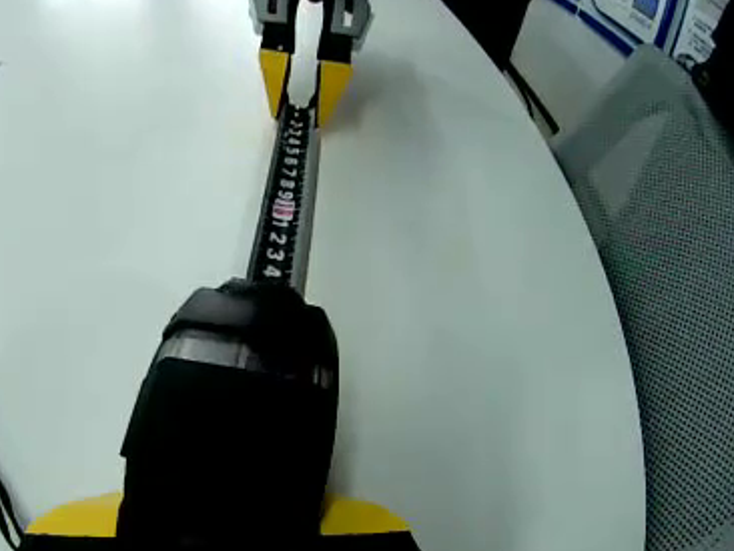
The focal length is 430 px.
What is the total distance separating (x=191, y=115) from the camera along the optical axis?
274mm

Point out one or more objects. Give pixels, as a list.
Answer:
- grey mesh chair (712, 383)

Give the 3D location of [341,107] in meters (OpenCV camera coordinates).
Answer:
(-0.014, -0.132, 0.319)

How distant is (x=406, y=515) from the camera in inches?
6.02

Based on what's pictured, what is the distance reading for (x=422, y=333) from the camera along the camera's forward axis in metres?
0.207

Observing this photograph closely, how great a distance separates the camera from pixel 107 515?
7.7cm

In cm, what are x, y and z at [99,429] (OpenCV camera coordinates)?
(-10.3, 6.3, 13.7)

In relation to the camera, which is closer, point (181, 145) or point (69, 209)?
point (69, 209)

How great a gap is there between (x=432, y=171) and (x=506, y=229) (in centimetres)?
6.5

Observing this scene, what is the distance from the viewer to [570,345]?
0.753 ft

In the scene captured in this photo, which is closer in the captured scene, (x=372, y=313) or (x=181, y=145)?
(x=372, y=313)

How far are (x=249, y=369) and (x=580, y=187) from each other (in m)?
0.392

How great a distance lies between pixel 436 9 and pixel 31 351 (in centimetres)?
72.6

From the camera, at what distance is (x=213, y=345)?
7.9cm

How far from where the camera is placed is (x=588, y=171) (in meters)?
0.366

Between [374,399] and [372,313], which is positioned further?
[372,313]

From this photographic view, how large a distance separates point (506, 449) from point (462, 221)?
14.0cm

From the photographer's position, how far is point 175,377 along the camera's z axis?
0.074 metres
